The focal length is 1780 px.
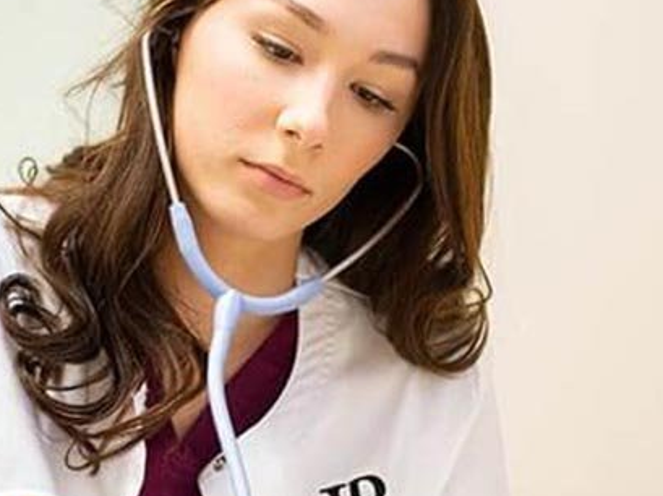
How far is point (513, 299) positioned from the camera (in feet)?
6.78

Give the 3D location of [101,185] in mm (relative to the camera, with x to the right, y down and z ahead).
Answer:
(-189, -51, 1467)

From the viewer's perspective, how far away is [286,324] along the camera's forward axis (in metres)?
1.55

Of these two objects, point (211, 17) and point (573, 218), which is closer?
point (211, 17)

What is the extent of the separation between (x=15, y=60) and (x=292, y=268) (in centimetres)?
92

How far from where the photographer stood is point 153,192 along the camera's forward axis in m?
1.45

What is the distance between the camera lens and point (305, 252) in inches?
63.9

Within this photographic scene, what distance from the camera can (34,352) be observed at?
4.54 feet

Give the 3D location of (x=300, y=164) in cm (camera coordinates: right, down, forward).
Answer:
(-2, -6, 139)

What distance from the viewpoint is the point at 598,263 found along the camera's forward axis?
6.69 feet

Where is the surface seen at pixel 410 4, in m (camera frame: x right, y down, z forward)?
(0.06, -0.20, 1.44)

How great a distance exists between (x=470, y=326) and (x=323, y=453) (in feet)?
0.66

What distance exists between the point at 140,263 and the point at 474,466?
1.18 ft

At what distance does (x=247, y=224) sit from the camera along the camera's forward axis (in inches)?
56.0

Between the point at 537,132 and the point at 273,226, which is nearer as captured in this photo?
the point at 273,226

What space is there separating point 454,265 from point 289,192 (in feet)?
0.78

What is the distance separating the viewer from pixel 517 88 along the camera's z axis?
205 cm

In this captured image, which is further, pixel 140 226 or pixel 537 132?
pixel 537 132

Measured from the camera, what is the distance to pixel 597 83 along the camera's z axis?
2.03 m

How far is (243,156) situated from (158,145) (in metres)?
0.08

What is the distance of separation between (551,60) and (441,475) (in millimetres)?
651
